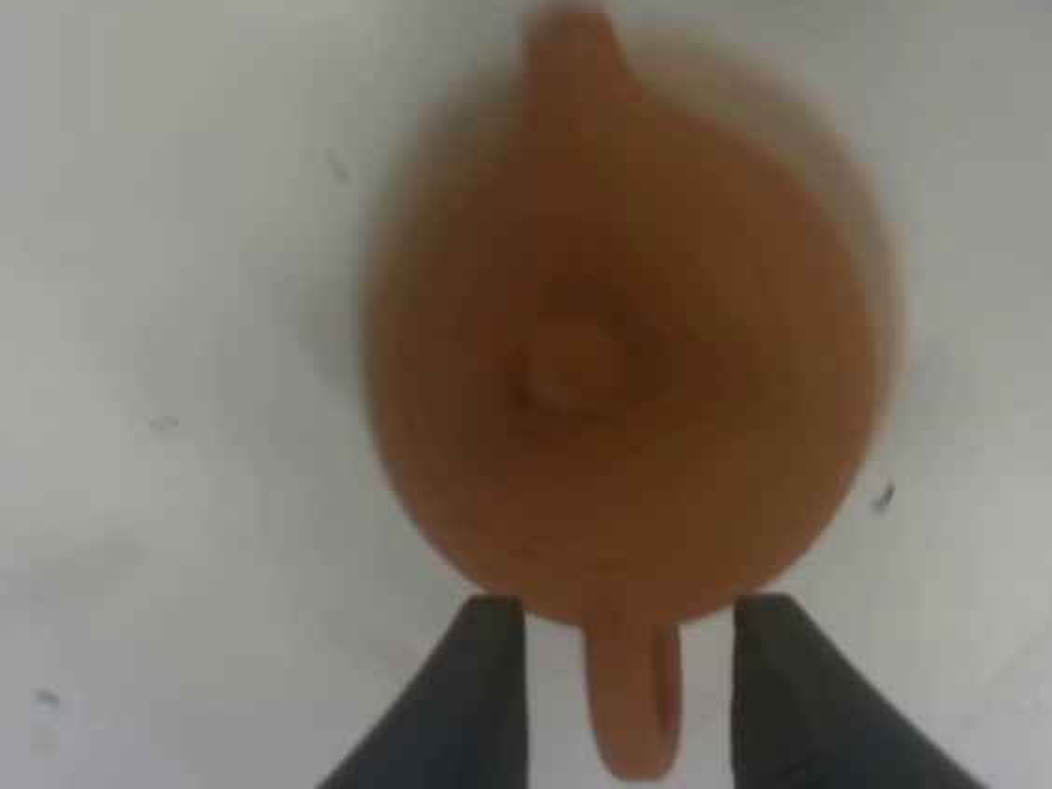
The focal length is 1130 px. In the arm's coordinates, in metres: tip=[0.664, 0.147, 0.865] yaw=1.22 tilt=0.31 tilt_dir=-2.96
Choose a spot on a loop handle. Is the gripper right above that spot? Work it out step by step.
Loop handle: at (631, 722)
Going straight down, the gripper lands at: (709, 416)
Gap right in the picture ≈ -0.019 m
Gap up in the picture ≈ -0.076 m
Picture right, in the arm's axes = (cos(yaw), sin(yaw)) = (cos(1.22), sin(1.22)) = (0.344, 0.939)
Picture up, in the arm's axes = (-sin(yaw), cos(yaw)) = (-0.939, 0.344)
Move = gap right × picture right + gap up × picture up = -0.019 × (0.344, 0.939) + (-0.076) × (-0.939, 0.344) = (0.065, -0.044) m
New position = tip + move = (0.664, 0.147) + (0.065, -0.044) = (0.729, 0.103) m
Length of the move = √(0.065² + (-0.044)²) = 0.078 m
Lined up (within 0.02 m)? 0.078 ≥ 0.02, so no
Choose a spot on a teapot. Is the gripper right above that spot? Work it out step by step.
Teapot: at (616, 387)
Going straight down, the gripper lands at: (709, 416)
Gap right in the picture ≈ -0.020 m
Gap up in the picture ≈ 0.005 m
Picture right, in the arm's axes = (cos(yaw), sin(yaw)) = (cos(1.22), sin(1.22)) = (0.344, 0.939)
Picture up, in the arm's axes = (-sin(yaw), cos(yaw)) = (-0.939, 0.344)
Move = gap right × picture right + gap up × picture up = -0.020 × (0.344, 0.939) + 0.005 × (-0.939, 0.344) = (-0.012, -0.017) m
New position = tip + move = (0.664, 0.147) + (-0.012, -0.017) = (0.652, 0.130) m
Length of the move = √((-0.012)² + (-0.017)²) = 0.021 m
Lined up (within 0.02 m)? 0.021 ≥ 0.02, so no
